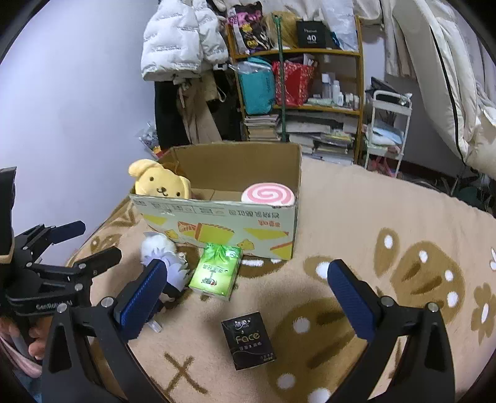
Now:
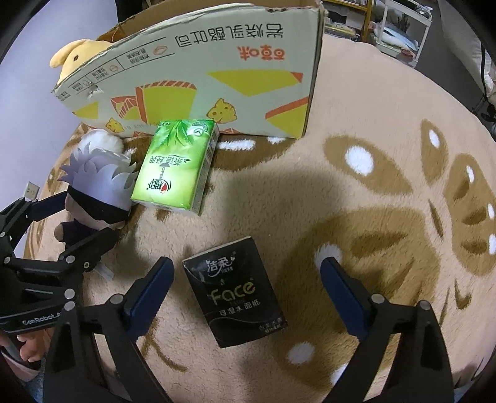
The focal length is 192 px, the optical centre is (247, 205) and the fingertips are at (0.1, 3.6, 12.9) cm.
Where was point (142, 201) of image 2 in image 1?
[196, 288]
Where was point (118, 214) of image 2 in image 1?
[174, 292]
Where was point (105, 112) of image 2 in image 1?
[169, 225]
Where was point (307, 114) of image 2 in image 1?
[292, 249]
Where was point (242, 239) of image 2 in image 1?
[254, 312]
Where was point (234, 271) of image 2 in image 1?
[249, 327]
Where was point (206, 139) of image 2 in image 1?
[237, 259]
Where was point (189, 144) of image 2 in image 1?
[227, 261]
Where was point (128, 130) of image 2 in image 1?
[181, 239]
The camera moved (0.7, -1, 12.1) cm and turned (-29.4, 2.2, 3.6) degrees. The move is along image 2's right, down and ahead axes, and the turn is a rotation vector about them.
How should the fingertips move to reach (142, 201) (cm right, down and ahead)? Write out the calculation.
In image 1: (196, 288)
Lens distortion: too large to triangulate
Estimated depth ~ 12.9 cm
Right of the camera ~ -7.9 cm
Down from the camera ~ -0.3 cm
Offset = (right, down, depth) - fingertips = (-7.9, -0.3, 12.9) - (0.1, 3.6, 12.9) = (-8.0, -3.9, 0.0) cm
Is that point where the fingertips would close? no
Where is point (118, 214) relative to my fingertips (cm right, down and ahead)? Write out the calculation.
In image 1: (174, 292)
Lens distortion: too large to triangulate
Estimated depth ~ 13.5 cm
Right of the camera ~ -10.9 cm
Down from the camera ~ 0.7 cm
Offset = (right, down, depth) - fingertips = (-10.9, 0.7, 13.5) - (0.1, 3.6, 12.9) = (-11.0, -2.9, 0.6) cm
Is that point where the fingertips would close? no
